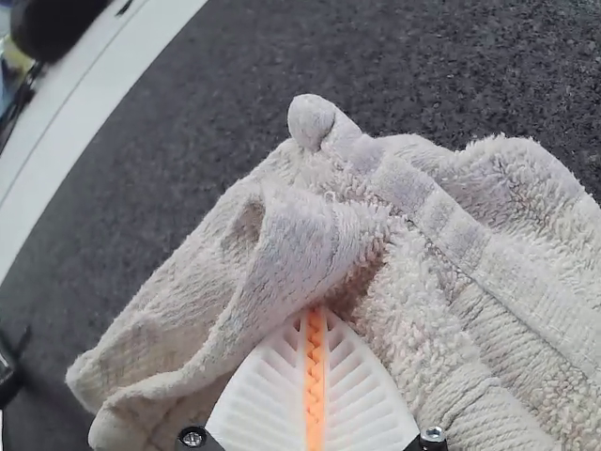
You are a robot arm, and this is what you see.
**Question:** Give the depth of the spot at pixel 2,216 relative to the camera. Measure in centimetres. Roughly is fine. Return JSON.
**Answer:** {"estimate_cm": 48}

**Question:** Please determine how far apart the spot at pixel 106,199 and the spot at pixel 2,216 are. Measure in centimetres. Roughly is fine. Return JSON.
**Answer:** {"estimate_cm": 31}

**Question:** Which sits in front relative to the camera, the spot at pixel 91,164 or the spot at pixel 106,199? Return JSON.
**Answer:** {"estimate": "spot at pixel 106,199"}

**Question:** Is the spot at pixel 16,335 out past 20 centimeters from the camera? Return JSON.
**Answer:** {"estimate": true}

**Question:** Am I right that the spot at pixel 10,233 is closer to the camera than the spot at pixel 20,304, or not? Return JSON.
**Answer:** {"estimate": false}

**Question:** Between the spot at pixel 20,304 and the spot at pixel 91,164, how far is it? Measure in centimetres. Roughly is fine. Return JSON.
**Answer:** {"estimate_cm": 11}

**Question:** How far off is the spot at pixel 115,173 from whoever took this picture? Measure in centimetres. Roughly is fine. Return JSON.
**Answer:** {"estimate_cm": 28}

**Question:** Distance, the spot at pixel 10,233 to the spot at pixel 115,173? Measure in centimetres. Roughly is fine. Return JSON.
**Answer:** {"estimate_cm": 23}

